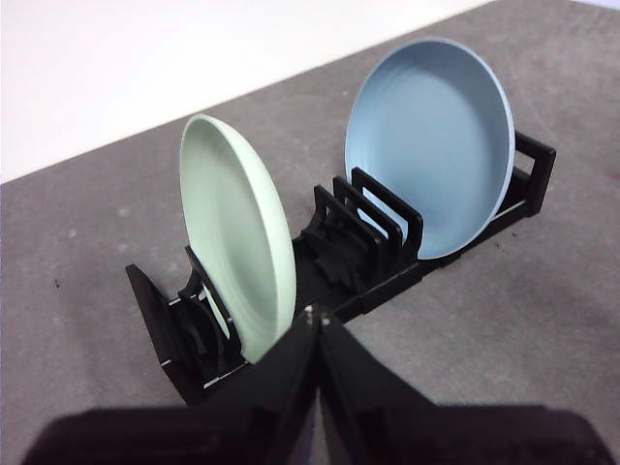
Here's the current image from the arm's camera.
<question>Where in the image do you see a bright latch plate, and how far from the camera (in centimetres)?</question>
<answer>I can't see the bright latch plate here.</answer>
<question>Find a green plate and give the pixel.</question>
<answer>x=237, y=243</answer>
